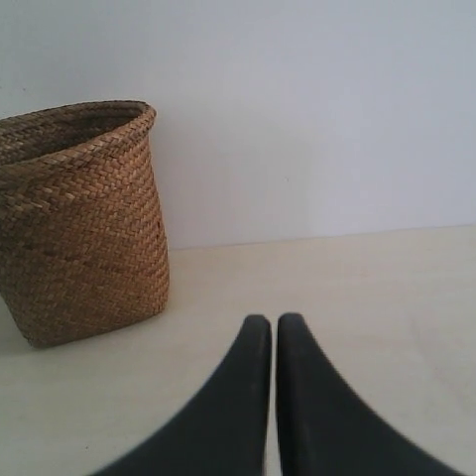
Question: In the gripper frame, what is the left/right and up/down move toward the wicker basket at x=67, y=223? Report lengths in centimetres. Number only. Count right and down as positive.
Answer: (-21.2, 10.9)

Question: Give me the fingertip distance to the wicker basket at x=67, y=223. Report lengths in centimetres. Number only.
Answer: 44.1

